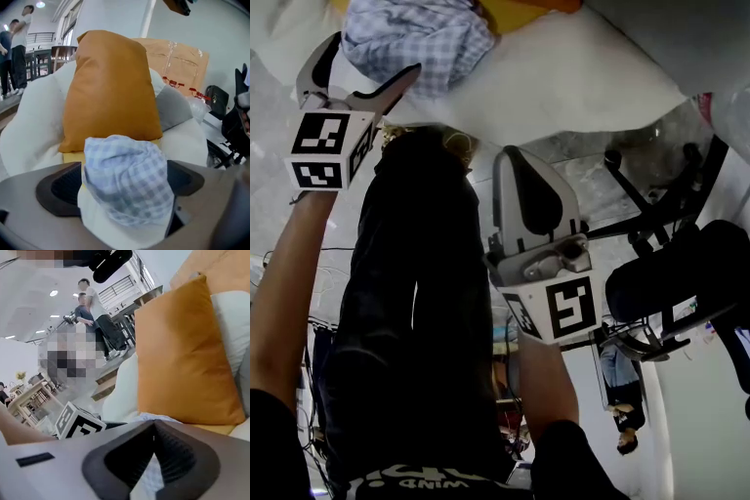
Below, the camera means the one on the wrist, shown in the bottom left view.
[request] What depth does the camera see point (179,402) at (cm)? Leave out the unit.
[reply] 29.7
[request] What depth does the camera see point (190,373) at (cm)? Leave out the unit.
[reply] 26.6
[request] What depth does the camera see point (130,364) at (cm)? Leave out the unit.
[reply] 64.8
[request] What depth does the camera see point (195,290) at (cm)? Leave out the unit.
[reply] 26.7
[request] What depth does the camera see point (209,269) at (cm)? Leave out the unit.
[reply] 52.9
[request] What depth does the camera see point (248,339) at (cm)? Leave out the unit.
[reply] 20.2
